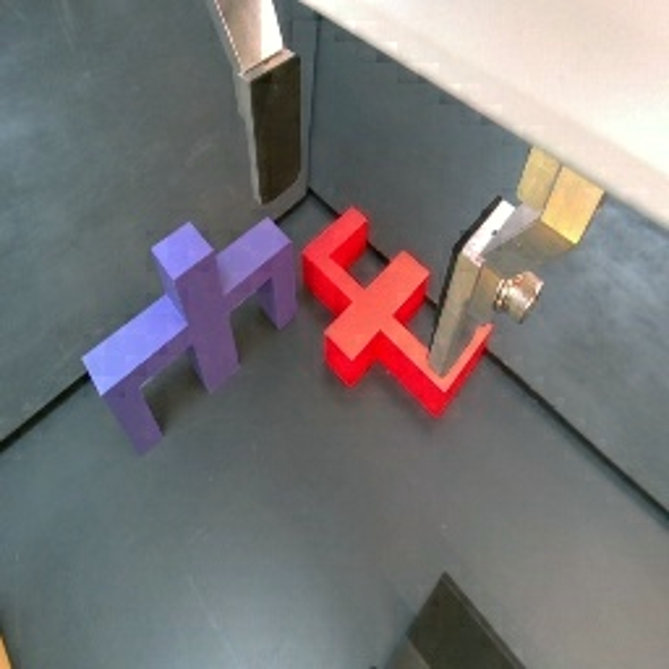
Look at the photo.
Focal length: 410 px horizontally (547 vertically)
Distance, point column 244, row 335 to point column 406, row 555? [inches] 7
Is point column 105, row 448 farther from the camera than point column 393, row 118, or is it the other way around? point column 393, row 118
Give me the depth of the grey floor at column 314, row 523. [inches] 11
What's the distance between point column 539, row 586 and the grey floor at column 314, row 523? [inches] 6
